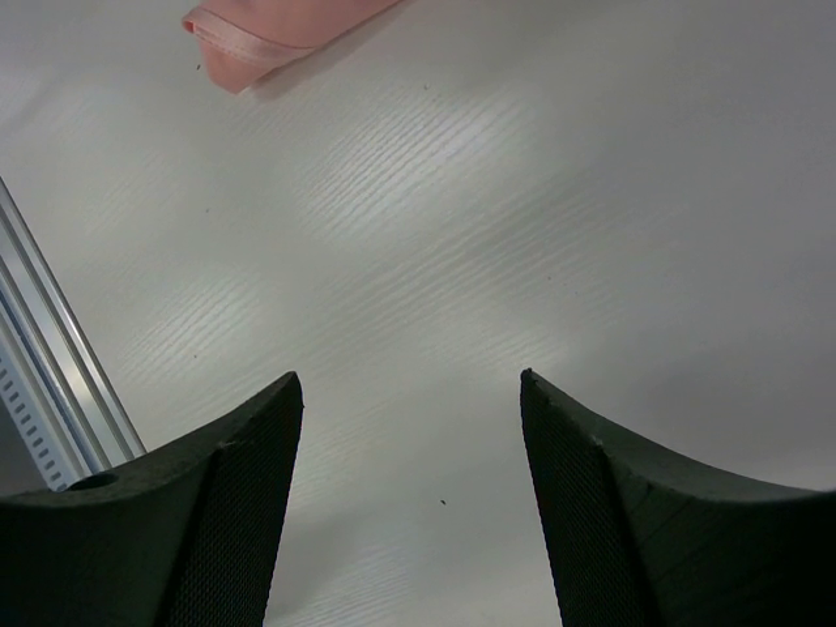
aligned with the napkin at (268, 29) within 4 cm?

No.

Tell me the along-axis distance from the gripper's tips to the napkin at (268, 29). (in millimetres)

177

